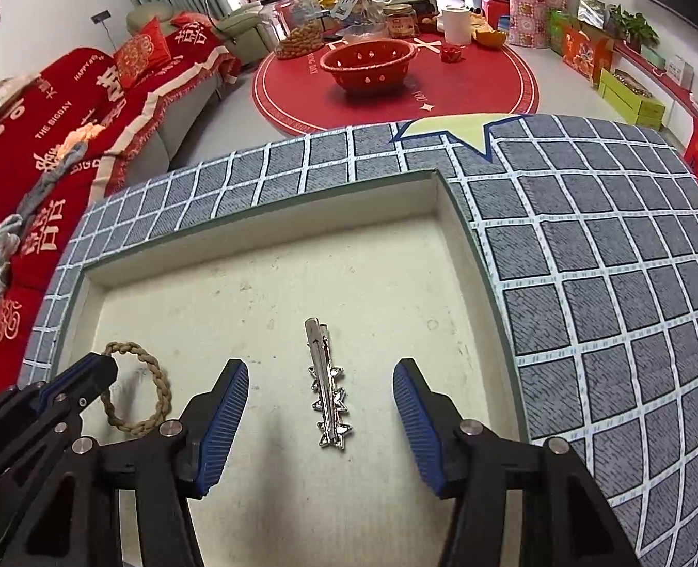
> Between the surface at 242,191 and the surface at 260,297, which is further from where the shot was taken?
The surface at 242,191.
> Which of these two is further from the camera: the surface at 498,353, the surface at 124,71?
The surface at 124,71 is the farther one.
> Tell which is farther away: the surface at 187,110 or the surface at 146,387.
The surface at 187,110 is more distant.
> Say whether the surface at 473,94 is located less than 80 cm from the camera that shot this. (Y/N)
Y
